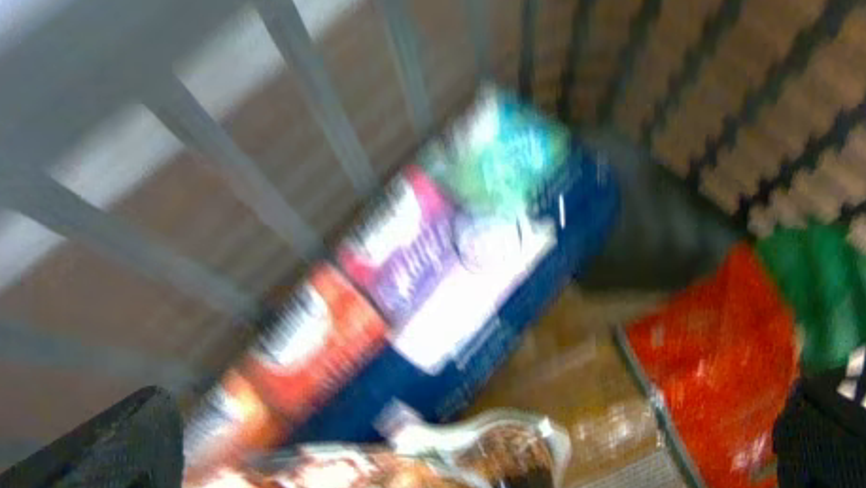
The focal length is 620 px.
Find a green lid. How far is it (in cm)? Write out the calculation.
Location: (834, 284)
Opposite edges: (807, 225), (854, 347)
Apparent size = √((854 - 807)² + (347 - 225)²) = 131 px
Real size ≈ 5.9 cm
Depth = focal length · real size / apparent size = 620 · 5.9 / 131 = 27.9 cm
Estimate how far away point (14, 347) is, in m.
0.174
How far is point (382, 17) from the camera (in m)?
0.210
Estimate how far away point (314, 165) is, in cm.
23.5
